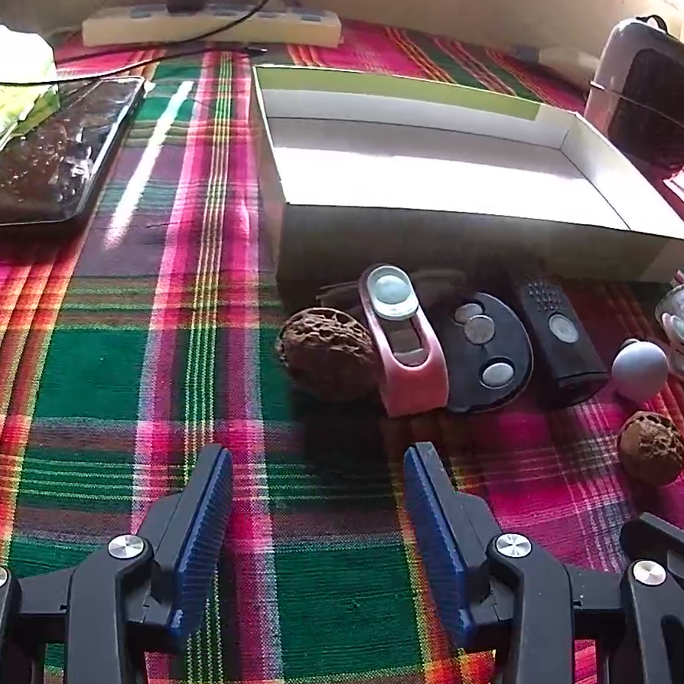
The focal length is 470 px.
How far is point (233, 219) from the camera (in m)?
0.20
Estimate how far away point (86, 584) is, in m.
0.06
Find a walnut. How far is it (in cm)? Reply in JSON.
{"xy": [327, 356], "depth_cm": 13.3}
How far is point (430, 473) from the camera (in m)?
0.10
